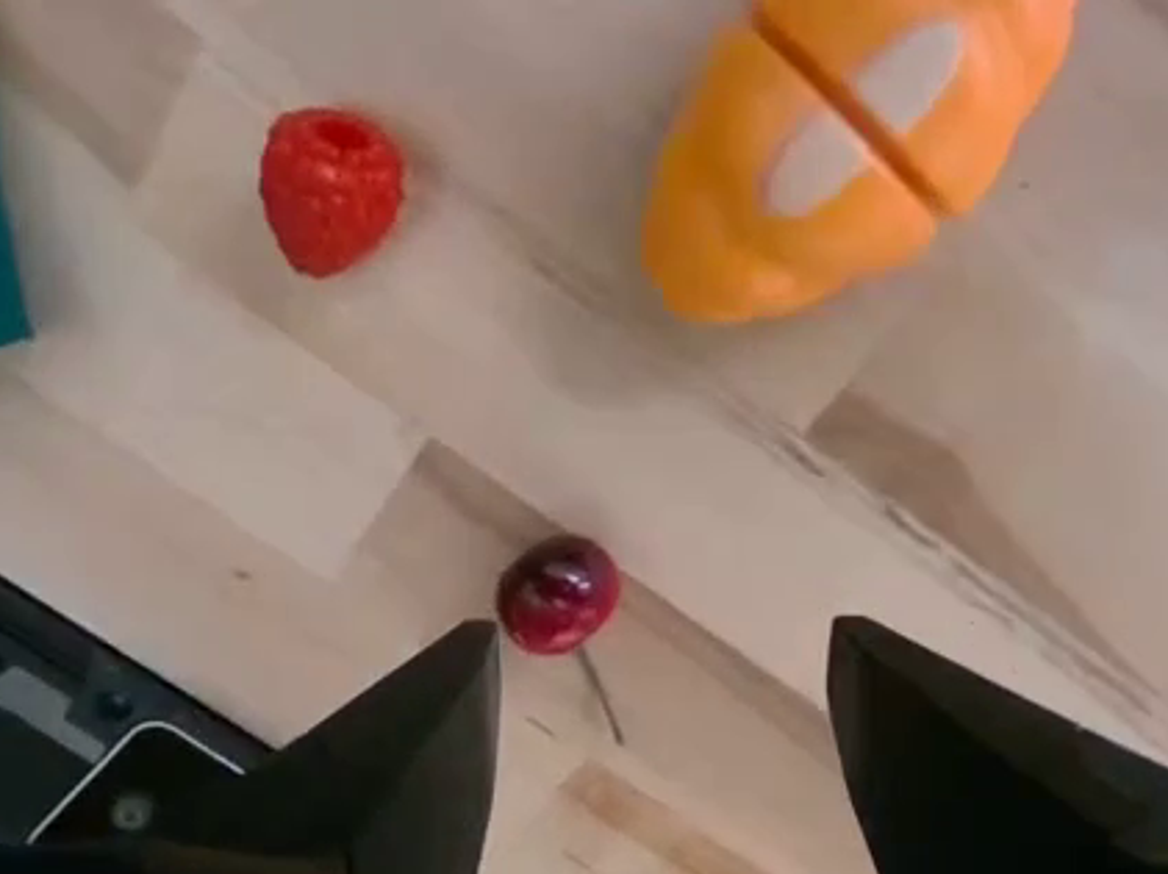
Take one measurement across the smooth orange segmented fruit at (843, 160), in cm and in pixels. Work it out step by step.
True size: about 4.6 cm
Endpoints: (658, 160), (1000, 160)
Size in the image = 1000 - 658 = 342 px
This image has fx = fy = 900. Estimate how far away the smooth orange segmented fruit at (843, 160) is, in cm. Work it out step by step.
Depth = focal length * true size / size in the image = 900 * 4.6 / 342 = 12.1 cm
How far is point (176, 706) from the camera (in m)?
0.21
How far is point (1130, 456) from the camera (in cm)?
15.6
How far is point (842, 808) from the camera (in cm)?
19.5
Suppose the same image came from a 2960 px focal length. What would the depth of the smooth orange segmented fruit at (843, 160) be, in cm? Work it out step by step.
Depth = focal length * true size / size in the image = 2960 * 4.6 / 342 = 39.8 cm
